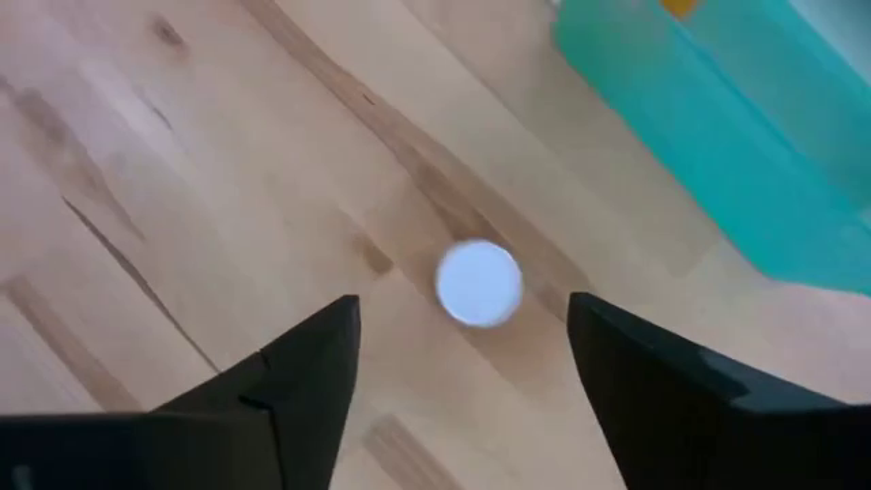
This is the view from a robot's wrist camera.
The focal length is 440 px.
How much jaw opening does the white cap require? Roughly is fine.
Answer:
Close to 3cm.
